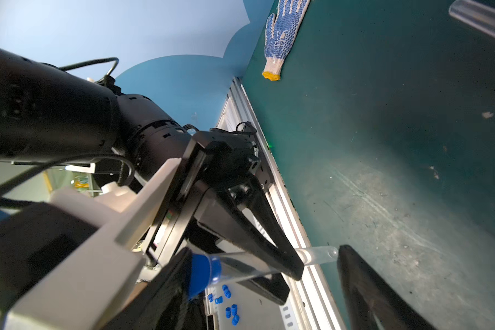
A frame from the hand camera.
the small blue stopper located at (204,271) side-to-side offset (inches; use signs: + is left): +1.1
